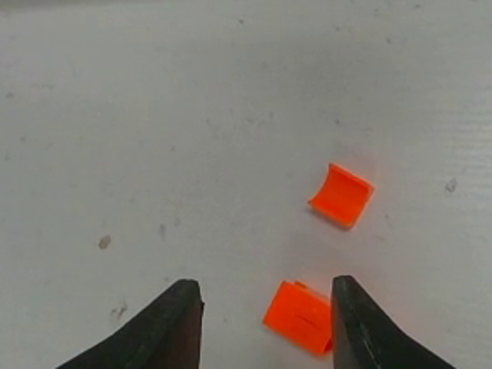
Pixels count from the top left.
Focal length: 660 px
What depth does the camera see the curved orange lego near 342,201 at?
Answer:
8.8 inches or so.
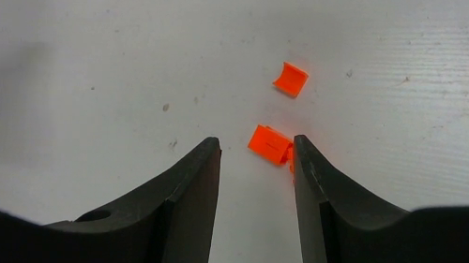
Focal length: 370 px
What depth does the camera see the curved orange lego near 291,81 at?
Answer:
9.1 inches or so.
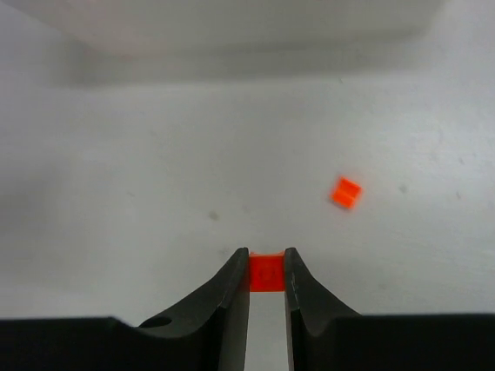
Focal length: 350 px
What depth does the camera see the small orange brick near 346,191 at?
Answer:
8.7 inches or so.
